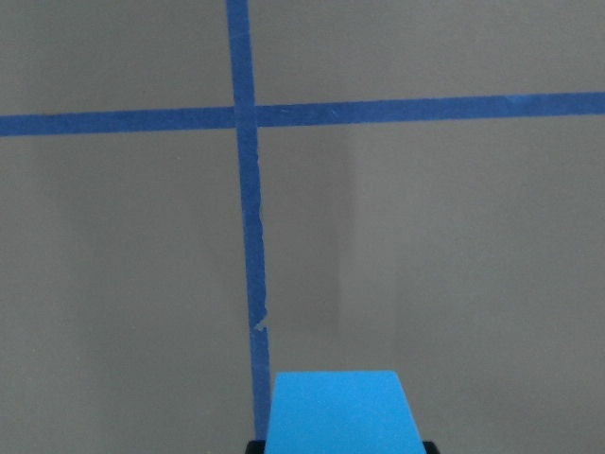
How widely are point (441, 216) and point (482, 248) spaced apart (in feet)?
0.086

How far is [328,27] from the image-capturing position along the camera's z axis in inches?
7.76

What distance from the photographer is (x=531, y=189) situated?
208mm

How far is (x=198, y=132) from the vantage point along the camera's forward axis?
20.9 centimetres

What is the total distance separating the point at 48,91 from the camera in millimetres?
208

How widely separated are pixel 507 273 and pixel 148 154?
7.30 inches

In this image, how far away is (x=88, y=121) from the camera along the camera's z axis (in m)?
0.210

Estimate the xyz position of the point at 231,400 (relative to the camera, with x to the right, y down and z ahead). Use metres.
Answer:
(-0.039, 0.094, 0.235)

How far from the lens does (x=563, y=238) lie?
0.695ft

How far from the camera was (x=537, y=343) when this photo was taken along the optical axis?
22.2 cm

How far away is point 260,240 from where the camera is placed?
0.714ft

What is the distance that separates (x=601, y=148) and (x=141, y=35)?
0.723 ft

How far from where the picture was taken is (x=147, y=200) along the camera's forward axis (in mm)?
216

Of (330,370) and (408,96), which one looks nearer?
(408,96)

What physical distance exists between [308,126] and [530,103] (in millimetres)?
103

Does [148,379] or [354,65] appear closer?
[354,65]

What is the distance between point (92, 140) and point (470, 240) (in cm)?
19.1

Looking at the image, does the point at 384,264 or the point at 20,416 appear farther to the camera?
the point at 20,416

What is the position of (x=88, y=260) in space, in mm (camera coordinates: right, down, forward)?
(-110, 18, 223)

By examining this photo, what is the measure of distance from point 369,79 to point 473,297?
118 millimetres

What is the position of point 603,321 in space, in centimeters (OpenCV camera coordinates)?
(15.2, 4.8, 21.9)
